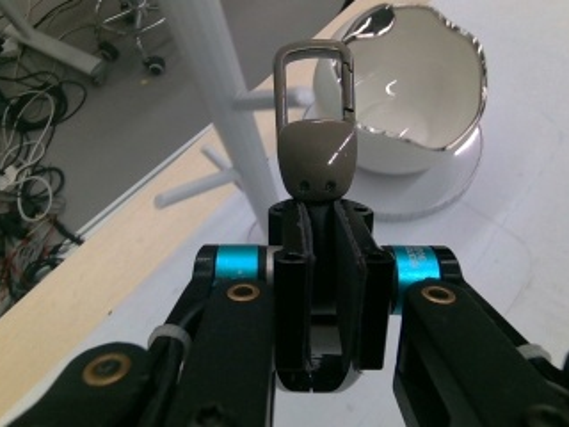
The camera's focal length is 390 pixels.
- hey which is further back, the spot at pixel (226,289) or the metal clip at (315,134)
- the metal clip at (315,134)
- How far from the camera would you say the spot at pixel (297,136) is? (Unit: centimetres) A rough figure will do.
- 12 centimetres
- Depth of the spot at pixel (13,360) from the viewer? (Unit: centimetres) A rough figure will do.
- 33 centimetres
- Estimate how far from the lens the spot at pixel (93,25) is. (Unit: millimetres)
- 1496 millimetres
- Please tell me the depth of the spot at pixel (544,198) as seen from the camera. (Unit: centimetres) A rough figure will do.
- 33 centimetres
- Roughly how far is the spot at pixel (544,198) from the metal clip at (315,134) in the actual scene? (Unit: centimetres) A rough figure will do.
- 30 centimetres
